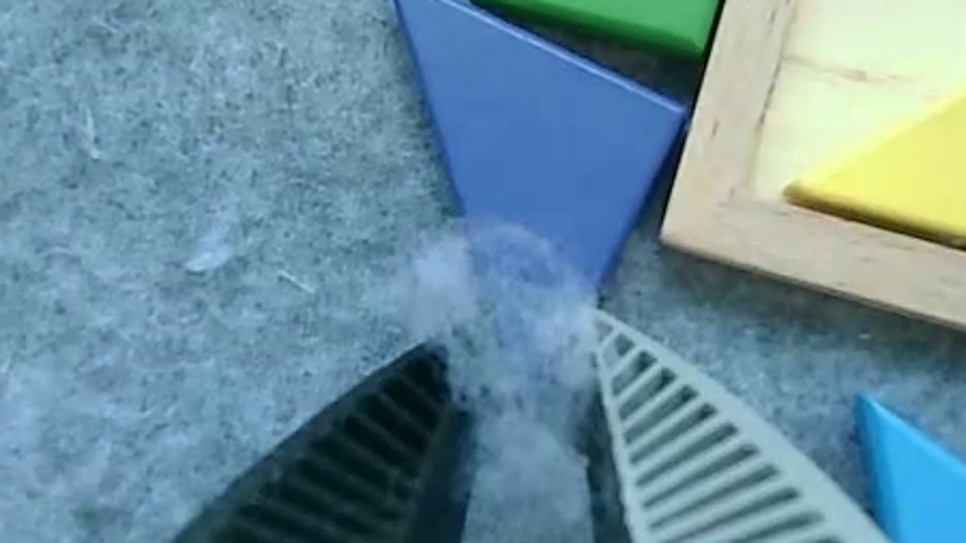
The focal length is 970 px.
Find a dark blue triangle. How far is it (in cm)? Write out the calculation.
Position in the image: (537, 121)
Opposite edges: (461, 210), (542, 40)
Size in the image = √((542 - 461)² + (210 - 40)²) = 188 px
True size ≈ 2.6 cm
Depth = focal length · true size / size in the image = 970 · 2.6 / 188 = 13.4 cm
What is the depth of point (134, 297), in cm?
14.1
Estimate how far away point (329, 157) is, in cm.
14.2
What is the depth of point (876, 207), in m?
0.12
